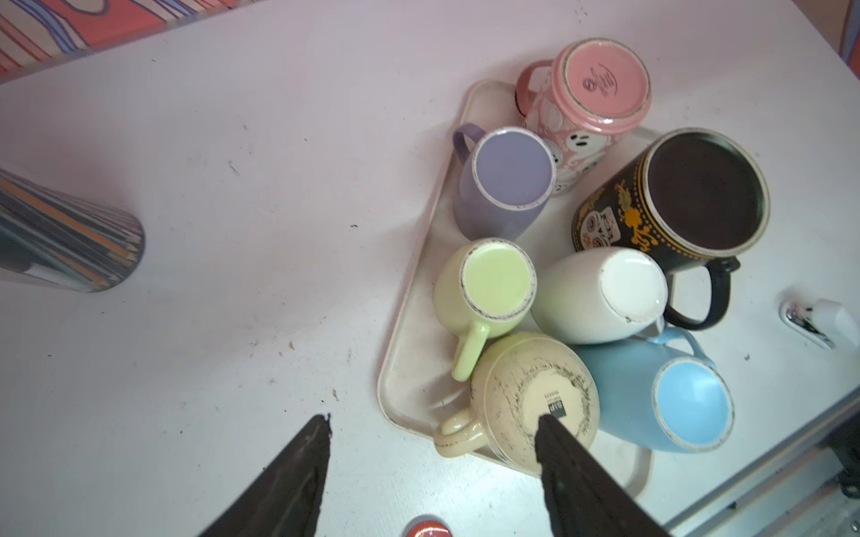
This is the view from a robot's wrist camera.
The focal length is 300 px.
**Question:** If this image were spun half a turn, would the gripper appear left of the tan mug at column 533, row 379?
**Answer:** No.

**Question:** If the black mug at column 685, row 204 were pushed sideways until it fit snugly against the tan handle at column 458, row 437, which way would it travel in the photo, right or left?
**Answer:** Left.

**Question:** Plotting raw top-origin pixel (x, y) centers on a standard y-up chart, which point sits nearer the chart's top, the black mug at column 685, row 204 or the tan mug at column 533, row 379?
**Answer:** The tan mug.

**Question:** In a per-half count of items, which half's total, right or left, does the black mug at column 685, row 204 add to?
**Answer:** Right.

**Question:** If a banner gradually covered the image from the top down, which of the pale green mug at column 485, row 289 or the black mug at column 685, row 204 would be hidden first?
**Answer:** The black mug.

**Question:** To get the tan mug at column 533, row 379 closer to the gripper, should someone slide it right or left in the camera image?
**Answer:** Left.

